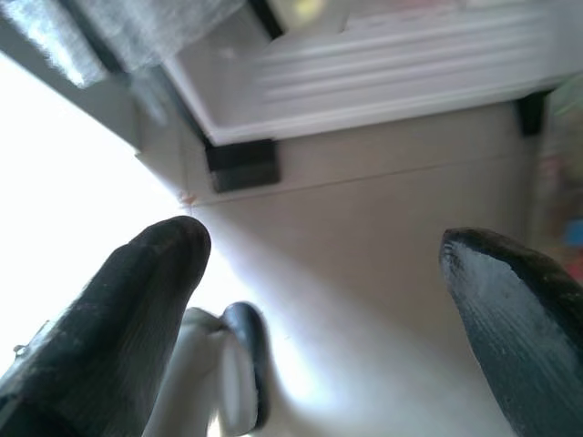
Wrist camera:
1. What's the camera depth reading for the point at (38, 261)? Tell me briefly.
Looking through the camera, the point at (38, 261) is about 62.4 cm away.
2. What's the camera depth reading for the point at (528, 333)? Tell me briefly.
Looking through the camera, the point at (528, 333) is about 6.6 cm away.
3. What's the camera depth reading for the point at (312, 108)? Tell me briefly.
Looking through the camera, the point at (312, 108) is about 56.6 cm away.
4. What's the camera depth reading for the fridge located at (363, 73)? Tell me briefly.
Looking through the camera, the fridge located at (363, 73) is about 57.3 cm away.
